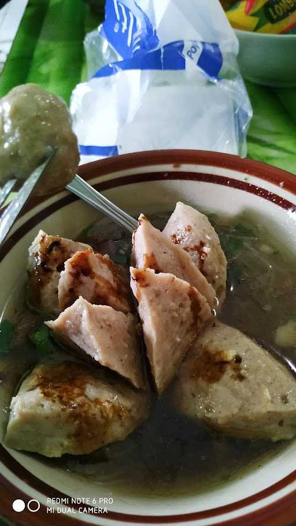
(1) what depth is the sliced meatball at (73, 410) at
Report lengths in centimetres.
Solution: About 26.3cm.
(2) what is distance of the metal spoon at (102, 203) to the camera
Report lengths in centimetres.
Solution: Somewhere near 32.9cm.
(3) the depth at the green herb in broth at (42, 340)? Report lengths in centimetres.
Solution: About 29.8cm.
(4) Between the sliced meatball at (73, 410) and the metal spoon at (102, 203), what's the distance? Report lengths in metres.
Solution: About 0.103m.
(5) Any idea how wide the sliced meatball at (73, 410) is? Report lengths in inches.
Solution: Around 1.3in, I'd say.
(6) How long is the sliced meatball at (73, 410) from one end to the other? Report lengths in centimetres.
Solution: Estimated 5.2cm.
